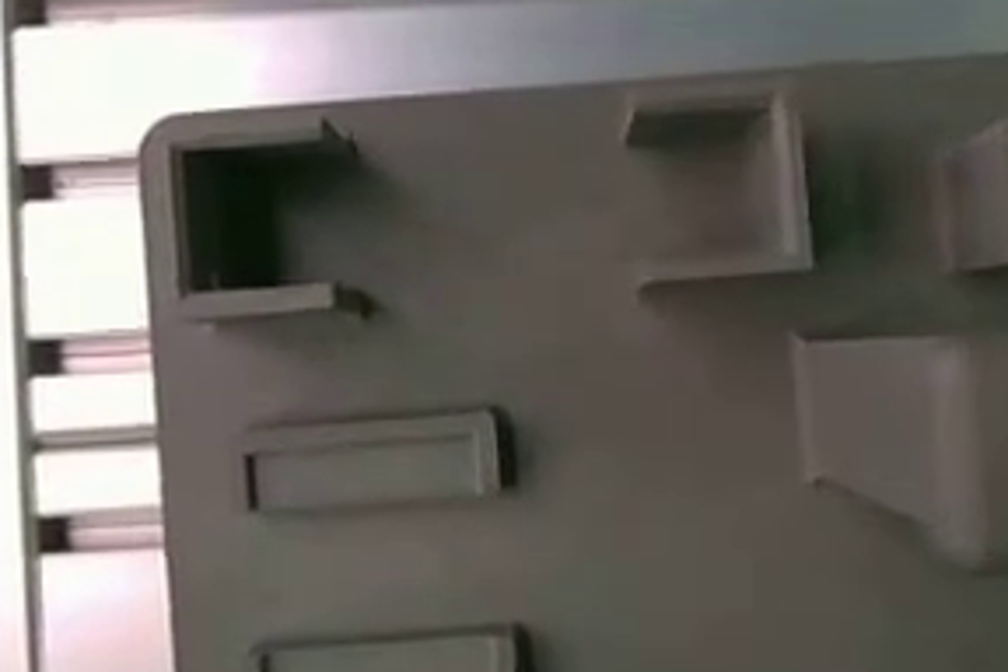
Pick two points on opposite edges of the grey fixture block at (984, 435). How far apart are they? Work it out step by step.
Real size: about 2.9 cm
Opposite edges: (980, 332), (991, 567)
Size in the image = sqrt((991 - 980)^2 + (567 - 332)^2) = 235 px
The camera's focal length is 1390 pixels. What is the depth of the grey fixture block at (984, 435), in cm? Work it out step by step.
Distance from the camera = focal length * real size / size in the image = 1390 * 2.9 / 235 = 17.2 cm
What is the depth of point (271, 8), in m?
0.315
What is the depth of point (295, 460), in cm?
29.4
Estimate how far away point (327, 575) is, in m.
0.301
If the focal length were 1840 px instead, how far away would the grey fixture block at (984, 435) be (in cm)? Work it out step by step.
Distance from the camera = focal length * real size / size in the image = 1840 * 2.9 / 235 = 22.7 cm
